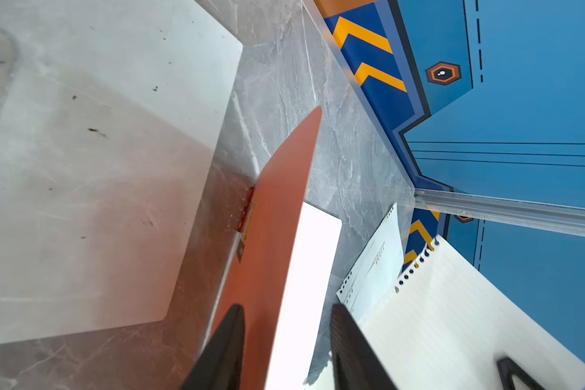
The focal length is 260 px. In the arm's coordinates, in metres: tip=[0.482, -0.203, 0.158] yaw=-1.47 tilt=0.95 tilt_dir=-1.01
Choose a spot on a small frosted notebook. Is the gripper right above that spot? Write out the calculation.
Small frosted notebook: at (460, 324)
Going straight down, the gripper lands at: (133, 235)
Error right in the picture ≈ 0.293 m
Error up in the picture ≈ -0.149 m
Picture right, in the arm's axes = (cos(yaw), sin(yaw)) = (cos(-1.47), sin(-1.47)) = (0.101, -0.995)
Picture up, in the arm's axes = (-sin(yaw), cos(yaw)) = (0.995, 0.101)
Move = error right × picture right + error up × picture up = 0.293 × (0.101, -0.995) + (-0.149) × (0.995, 0.101) = (-0.119, -0.307) m
Goal = tip + move = (0.482, -0.203) + (-0.119, -0.307) = (0.363, -0.510) m
Length of the move = √((-0.119)² + (-0.307)²) = 0.329 m
Lined up (within 0.02 m)? 0.329 ≥ 0.02, so no
